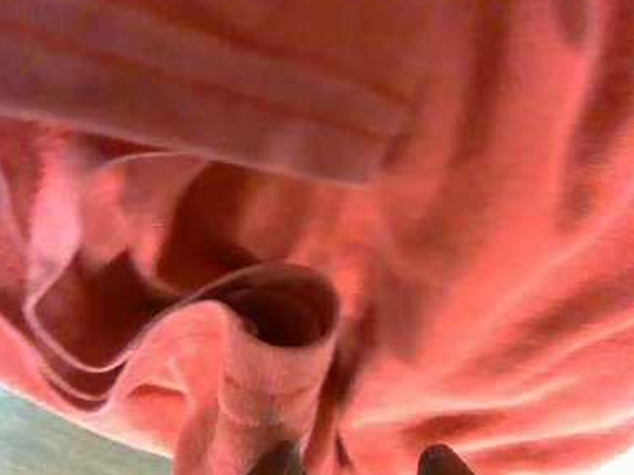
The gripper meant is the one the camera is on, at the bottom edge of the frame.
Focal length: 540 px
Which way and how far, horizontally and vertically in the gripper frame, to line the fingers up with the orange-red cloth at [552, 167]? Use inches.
right: 1.4 inches and up: 1.9 inches
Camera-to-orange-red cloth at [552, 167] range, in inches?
3.8 inches
